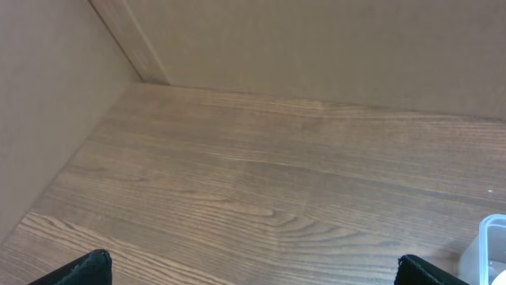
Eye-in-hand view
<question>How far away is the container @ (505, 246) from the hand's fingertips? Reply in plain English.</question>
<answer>Looks like 38.0 cm.</answer>
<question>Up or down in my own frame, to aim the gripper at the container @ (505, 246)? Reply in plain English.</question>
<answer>It's down in the gripper's frame.</answer>
